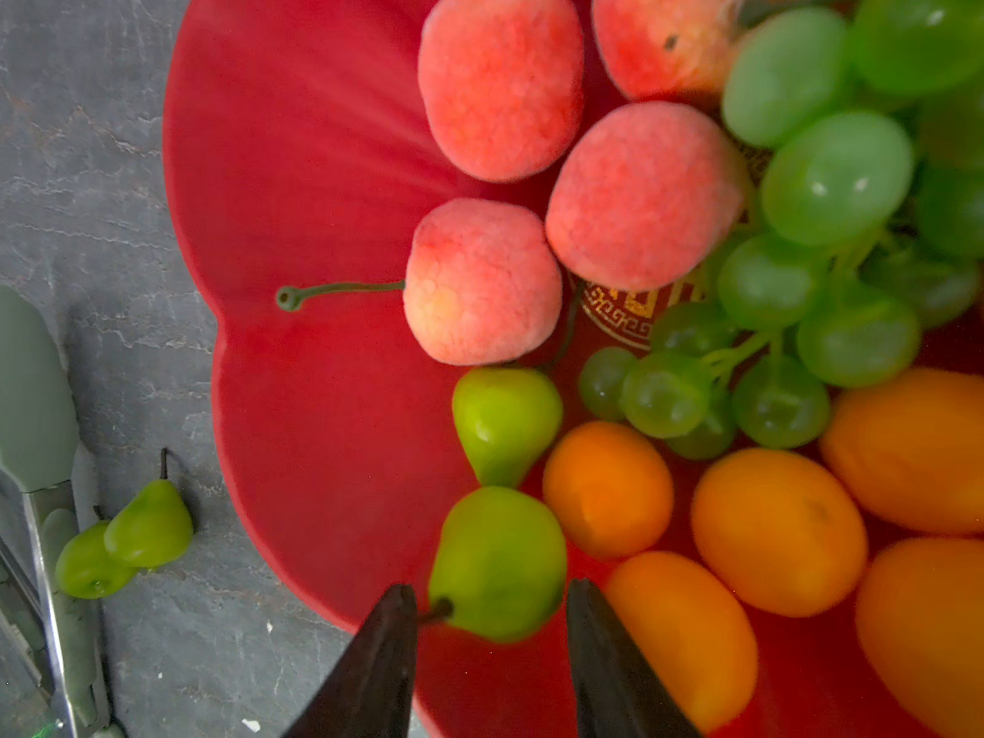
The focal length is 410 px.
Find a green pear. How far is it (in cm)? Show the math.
Pixel: (505, 422)
Opposite edges: (455, 427), (559, 427)
Span in pixels = 559 - 455 = 104 px
Actual span ≈ 2.8 cm
Depth = focal length * actual span / span in pixels = 410 * 2.8 / 104 = 11.0 cm
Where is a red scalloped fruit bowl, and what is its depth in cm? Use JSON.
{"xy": [294, 191], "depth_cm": 11.7}
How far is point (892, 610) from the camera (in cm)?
7.6
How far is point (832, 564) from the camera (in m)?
0.082
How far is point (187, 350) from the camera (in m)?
0.187
